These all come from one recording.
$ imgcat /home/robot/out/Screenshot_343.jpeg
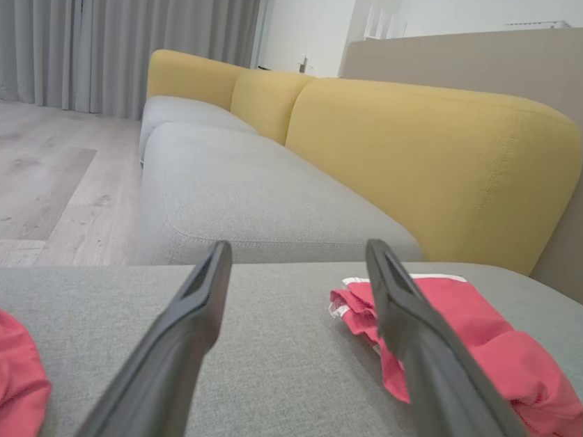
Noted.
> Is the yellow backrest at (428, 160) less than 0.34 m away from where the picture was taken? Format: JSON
{"value": false}
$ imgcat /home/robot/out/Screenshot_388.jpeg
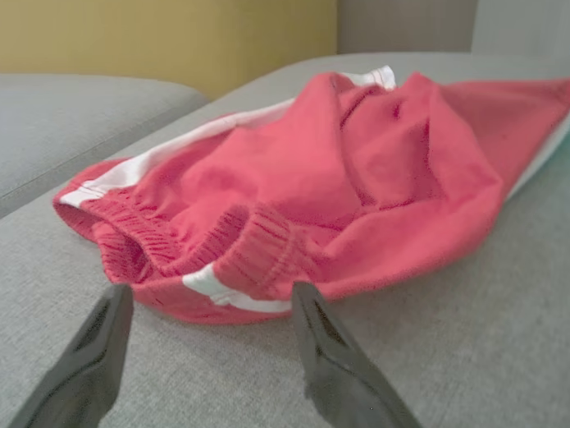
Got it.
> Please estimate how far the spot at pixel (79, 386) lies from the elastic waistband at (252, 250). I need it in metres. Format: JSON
{"value_m": 0.07}
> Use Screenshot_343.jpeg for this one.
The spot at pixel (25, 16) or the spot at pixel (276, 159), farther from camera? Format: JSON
{"value": "spot at pixel (25, 16)"}
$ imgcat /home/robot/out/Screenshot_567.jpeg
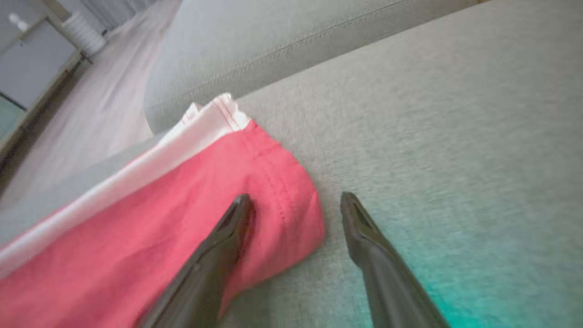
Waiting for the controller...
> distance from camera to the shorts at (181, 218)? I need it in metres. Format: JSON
{"value_m": 0.13}
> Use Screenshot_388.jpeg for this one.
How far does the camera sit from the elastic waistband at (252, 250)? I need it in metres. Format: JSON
{"value_m": 0.13}
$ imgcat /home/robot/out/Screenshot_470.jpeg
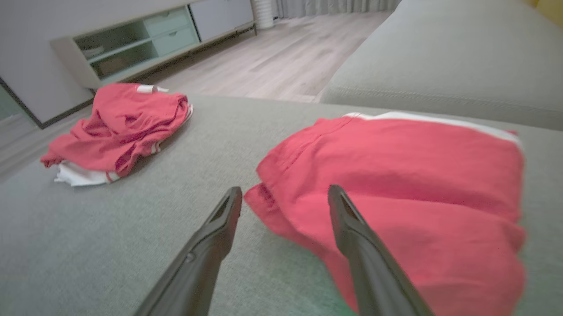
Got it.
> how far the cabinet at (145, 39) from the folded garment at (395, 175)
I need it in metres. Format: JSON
{"value_m": 2.22}
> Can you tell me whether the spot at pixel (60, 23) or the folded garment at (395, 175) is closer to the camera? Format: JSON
{"value": "folded garment at (395, 175)"}
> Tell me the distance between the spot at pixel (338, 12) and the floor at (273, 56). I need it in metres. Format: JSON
{"value_m": 1.84}
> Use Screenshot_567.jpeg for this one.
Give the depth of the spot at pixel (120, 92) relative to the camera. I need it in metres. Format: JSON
{"value_m": 1.42}
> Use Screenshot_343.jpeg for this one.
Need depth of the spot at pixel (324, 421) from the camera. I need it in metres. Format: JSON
{"value_m": 0.21}
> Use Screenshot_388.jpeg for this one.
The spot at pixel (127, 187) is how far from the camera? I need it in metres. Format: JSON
{"value_m": 0.22}
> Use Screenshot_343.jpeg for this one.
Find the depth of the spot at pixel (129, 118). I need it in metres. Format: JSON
{"value_m": 3.14}
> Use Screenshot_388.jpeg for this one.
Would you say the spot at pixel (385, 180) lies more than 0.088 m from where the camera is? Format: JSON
{"value": true}
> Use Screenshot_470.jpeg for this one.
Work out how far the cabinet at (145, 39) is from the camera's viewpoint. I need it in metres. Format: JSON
{"value_m": 1.69}
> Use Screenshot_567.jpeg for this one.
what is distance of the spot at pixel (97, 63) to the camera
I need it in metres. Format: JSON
{"value_m": 2.08}
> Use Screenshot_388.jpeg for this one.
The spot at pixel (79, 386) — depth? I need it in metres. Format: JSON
{"value_m": 0.07}
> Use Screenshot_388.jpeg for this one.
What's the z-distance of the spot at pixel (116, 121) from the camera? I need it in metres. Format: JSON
{"value_m": 0.57}
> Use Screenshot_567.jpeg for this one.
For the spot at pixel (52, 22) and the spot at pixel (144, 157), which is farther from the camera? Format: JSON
{"value": "spot at pixel (52, 22)"}
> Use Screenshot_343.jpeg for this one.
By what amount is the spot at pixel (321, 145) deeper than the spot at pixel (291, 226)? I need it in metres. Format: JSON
{"value_m": 0.68}
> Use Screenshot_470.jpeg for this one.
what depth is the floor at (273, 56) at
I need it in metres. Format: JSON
{"value_m": 1.89}
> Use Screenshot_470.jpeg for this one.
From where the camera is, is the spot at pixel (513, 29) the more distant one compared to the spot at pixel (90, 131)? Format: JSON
{"value": true}
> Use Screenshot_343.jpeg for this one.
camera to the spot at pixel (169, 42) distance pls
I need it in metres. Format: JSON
{"value_m": 3.09}
